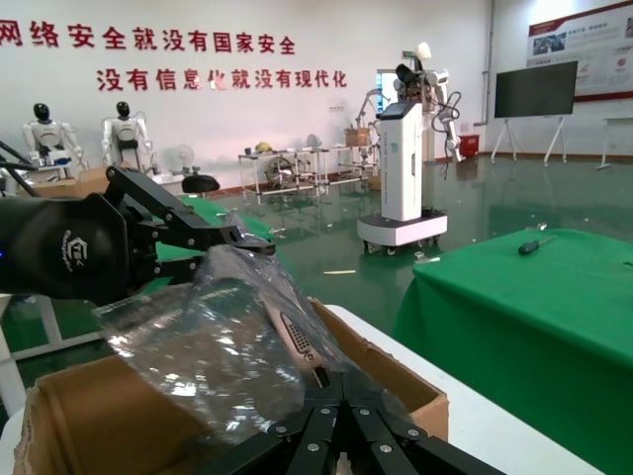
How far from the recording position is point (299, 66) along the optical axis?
652.4 cm

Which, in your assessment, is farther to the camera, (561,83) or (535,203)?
(561,83)

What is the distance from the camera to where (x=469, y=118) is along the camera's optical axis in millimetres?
8229

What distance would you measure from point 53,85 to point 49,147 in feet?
3.204

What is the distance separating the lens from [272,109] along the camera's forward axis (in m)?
6.462

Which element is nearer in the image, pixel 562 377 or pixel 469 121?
pixel 562 377

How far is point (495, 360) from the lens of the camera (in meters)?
0.857

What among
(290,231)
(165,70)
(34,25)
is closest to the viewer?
(290,231)

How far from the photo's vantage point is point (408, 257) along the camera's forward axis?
321.8cm

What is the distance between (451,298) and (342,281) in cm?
191.0

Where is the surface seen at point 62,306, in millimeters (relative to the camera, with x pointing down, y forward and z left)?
(456, 2638, 1758)

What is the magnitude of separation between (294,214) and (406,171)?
2.154 meters

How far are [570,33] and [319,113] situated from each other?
4529 millimetres

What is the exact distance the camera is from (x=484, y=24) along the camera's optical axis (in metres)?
7.908

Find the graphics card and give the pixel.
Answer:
(298, 346)

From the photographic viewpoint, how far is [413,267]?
3.433 feet

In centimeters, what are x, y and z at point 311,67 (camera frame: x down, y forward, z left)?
(-295.1, 662.4, 12.8)

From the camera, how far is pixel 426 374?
59.0cm
